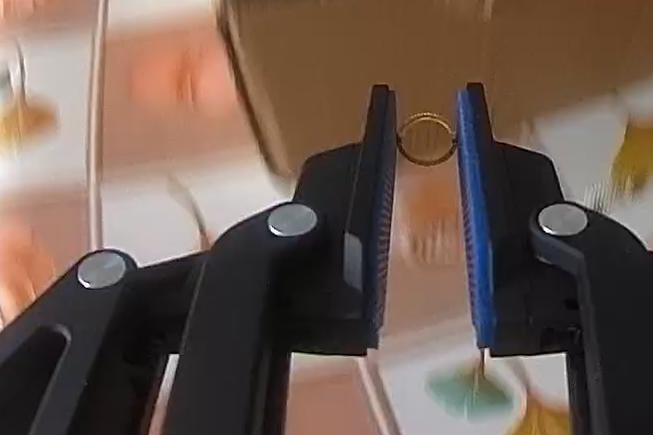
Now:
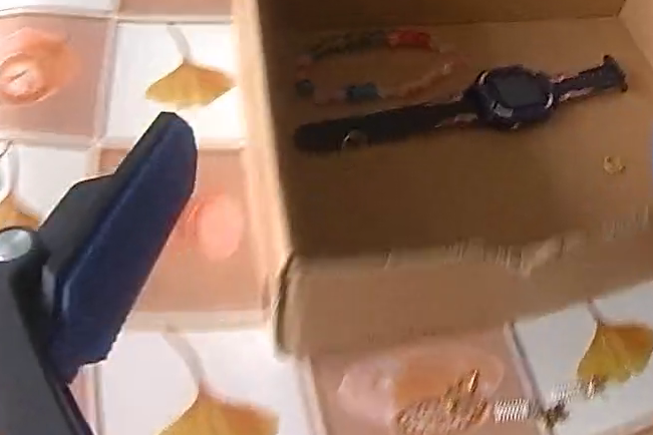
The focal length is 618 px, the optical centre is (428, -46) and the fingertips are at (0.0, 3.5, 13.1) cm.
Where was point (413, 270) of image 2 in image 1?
[356, 2]
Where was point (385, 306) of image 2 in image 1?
[349, 70]
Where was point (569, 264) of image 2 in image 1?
[545, 1]
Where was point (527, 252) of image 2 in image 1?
out of view
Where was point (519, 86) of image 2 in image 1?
out of view
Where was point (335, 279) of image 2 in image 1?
[273, 18]
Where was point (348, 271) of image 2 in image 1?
[283, 4]
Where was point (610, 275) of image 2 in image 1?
[626, 55]
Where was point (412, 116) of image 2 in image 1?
out of view
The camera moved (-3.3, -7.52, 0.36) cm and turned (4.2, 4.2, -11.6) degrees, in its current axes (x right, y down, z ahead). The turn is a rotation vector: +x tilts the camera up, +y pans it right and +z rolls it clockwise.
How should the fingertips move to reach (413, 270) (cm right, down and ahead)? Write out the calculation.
Match in image 1: (356, 2)
Lens distortion: too large to triangulate
Estimated depth ≈ 16.7 cm
Right of the camera ≈ -0.4 cm
Down from the camera ≈ 9.4 cm
Offset = (right, down, depth) − fingertips = (-0.4, 9.4, 16.7) − (0.0, 3.5, 13.1) = (-0.4, 5.9, 3.6) cm
Between the fingers? no
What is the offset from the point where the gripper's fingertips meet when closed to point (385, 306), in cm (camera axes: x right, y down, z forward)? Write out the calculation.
Match in image 1: (349, 70)
Lens distortion: too large to triangulate
Estimated depth ≈ 18.8 cm
Right of the camera ≈ -1.5 cm
Down from the camera ≈ 12.2 cm
Offset = (right, down, depth) − fingertips = (-1.5, 12.2, 18.8) − (0.0, 3.5, 13.1) = (-1.5, 8.7, 5.7) cm
Between the fingers? no
